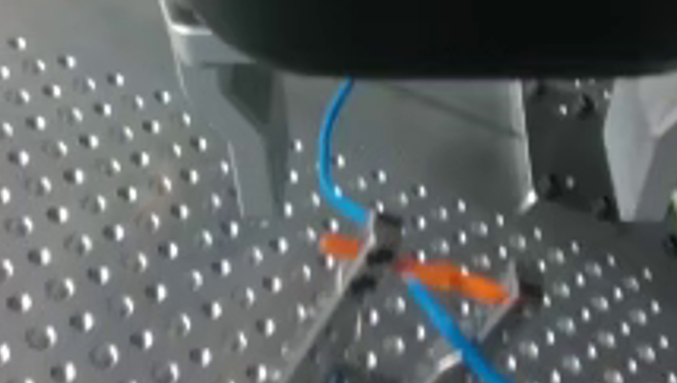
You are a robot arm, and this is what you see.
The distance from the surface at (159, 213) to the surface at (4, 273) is 6.1 cm.
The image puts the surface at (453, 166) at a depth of 45.3 cm.
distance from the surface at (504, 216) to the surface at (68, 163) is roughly 19.6 cm
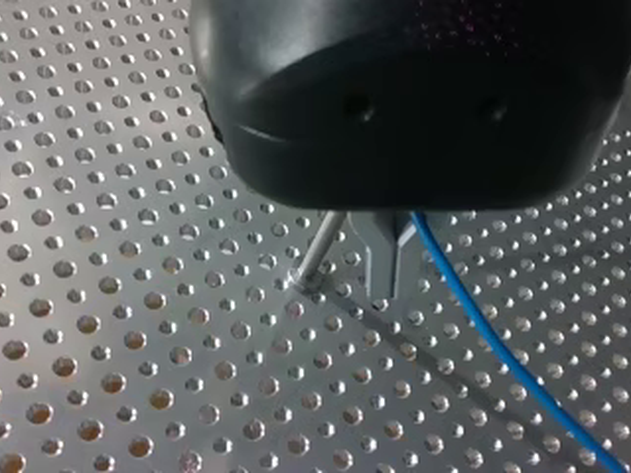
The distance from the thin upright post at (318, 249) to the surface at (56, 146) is 13.8 cm.
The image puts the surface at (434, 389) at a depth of 28.3 cm.
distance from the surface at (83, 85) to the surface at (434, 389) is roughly 23.8 cm
